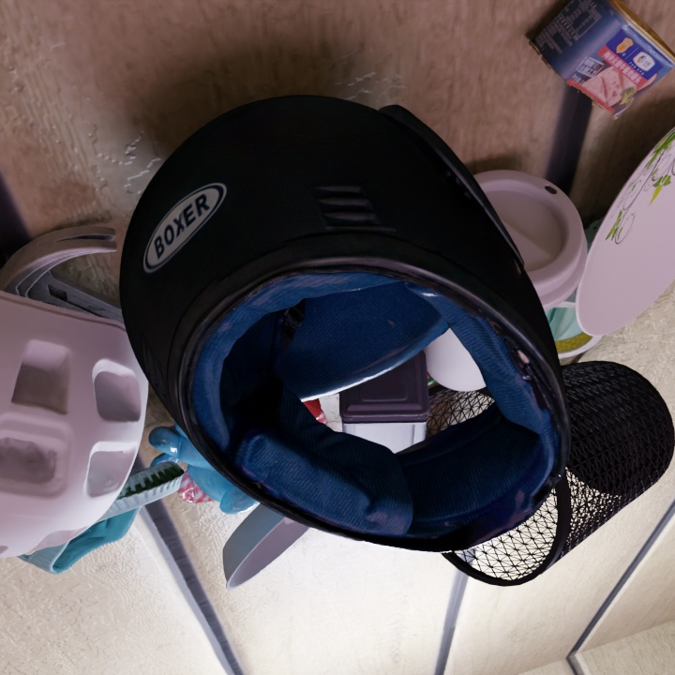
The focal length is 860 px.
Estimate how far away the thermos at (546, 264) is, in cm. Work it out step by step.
Edge pixels: (528, 173), (464, 392)
Actual size parallel to the image plane ≈ 20.3 cm
Size in the image = √((528 - 464)² + (392 - 173)²) = 228 px
Distance = focal length · actual size / size in the image = 860 · 20.3 / 228 = 76.6 cm
